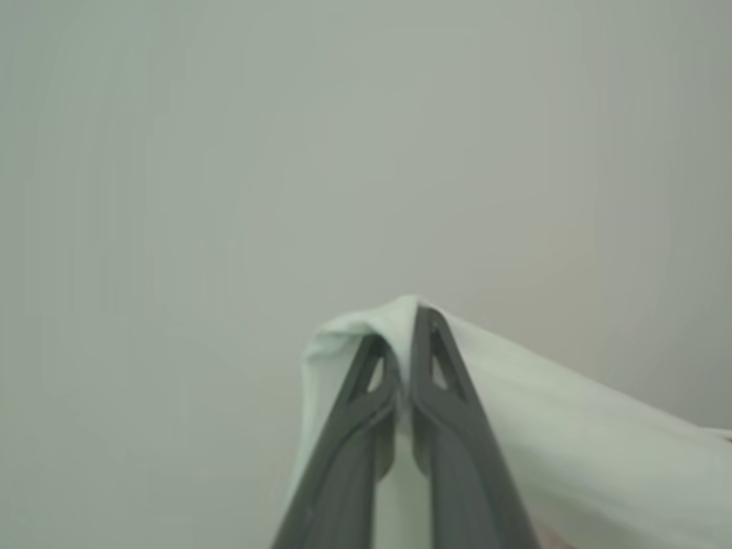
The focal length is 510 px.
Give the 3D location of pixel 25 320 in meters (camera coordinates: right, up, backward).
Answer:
(-0.224, -0.031, -0.342)

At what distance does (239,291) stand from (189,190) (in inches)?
3.06

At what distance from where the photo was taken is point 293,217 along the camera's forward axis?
38.4cm

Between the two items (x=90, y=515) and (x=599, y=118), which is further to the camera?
(x=599, y=118)

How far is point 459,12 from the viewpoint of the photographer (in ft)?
1.318

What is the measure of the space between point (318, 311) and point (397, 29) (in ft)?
0.717

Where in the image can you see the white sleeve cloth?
(668, 511)

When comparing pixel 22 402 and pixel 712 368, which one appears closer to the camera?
pixel 22 402

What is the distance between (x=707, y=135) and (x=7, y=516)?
26.31 inches

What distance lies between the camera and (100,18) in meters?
0.340

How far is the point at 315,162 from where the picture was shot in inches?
15.15

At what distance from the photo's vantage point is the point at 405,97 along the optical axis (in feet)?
1.301

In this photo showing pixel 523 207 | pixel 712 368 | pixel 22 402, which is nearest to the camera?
pixel 22 402

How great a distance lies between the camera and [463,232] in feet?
1.381

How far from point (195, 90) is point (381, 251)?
172 millimetres

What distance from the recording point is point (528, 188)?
434mm

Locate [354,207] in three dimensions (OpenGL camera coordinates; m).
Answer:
(-0.008, 0.051, -0.396)

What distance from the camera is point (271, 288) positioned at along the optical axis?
383mm
